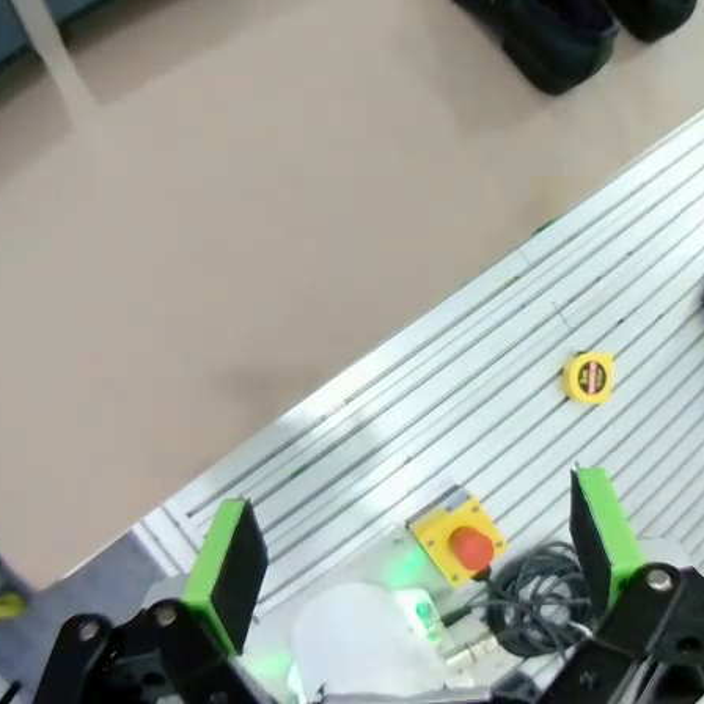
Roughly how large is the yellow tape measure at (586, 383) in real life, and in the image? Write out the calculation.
Real size: about 5.8 cm
Endpoints: (586, 352), (586, 403)
Size in the image = 403 - 352 = 51 px
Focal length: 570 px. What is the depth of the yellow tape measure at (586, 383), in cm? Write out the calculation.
Distance = focal length * real size / size in the image = 570 * 5.8 / 51 = 64.8 cm
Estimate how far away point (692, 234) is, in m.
0.706
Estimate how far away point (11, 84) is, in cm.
39.3
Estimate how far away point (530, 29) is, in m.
0.444
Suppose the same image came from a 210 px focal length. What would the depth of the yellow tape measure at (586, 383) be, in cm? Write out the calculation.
Distance = focal length * real size / size in the image = 210 * 5.8 / 51 = 23.9 cm
